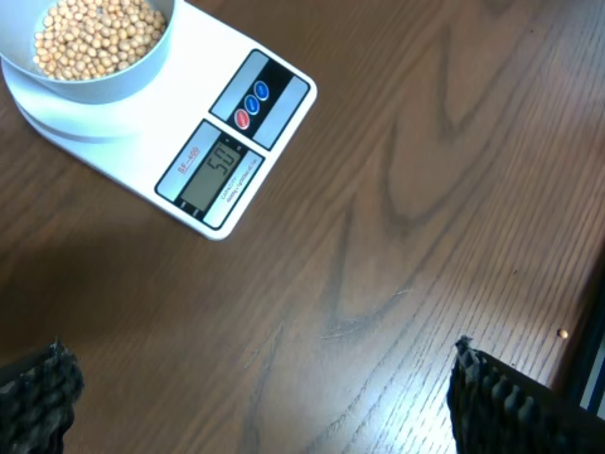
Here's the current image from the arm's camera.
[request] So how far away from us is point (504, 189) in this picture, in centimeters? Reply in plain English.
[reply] The estimated depth of point (504, 189) from the camera is 35.2 cm.
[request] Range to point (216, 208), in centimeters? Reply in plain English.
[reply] The camera is separated from point (216, 208) by 29.3 cm.
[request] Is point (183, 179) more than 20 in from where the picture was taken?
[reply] No
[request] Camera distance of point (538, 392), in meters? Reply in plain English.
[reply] Along the camera's viewing axis, point (538, 392) is 0.077 m out.
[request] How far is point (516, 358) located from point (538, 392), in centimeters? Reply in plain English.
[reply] A string stretched from point (516, 358) to point (538, 392) would measure 27.8 cm.
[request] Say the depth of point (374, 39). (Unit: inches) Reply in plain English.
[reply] The distance from the camera to point (374, 39) is 14.5 in.
